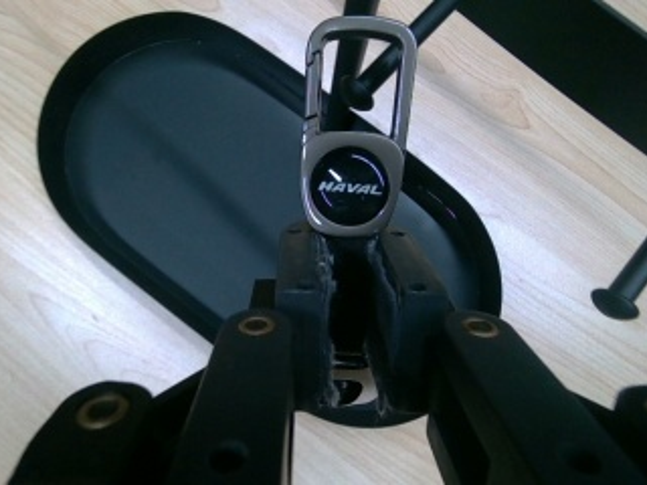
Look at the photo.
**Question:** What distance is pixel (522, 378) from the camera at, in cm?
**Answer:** Around 6.1 centimeters.

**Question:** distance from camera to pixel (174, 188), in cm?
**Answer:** Around 27.8 centimeters.

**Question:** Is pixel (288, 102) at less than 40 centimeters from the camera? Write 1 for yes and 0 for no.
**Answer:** 1

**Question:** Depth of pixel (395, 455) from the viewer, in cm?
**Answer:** Around 27.1 centimeters.

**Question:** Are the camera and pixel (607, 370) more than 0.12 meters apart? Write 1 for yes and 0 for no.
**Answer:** 1

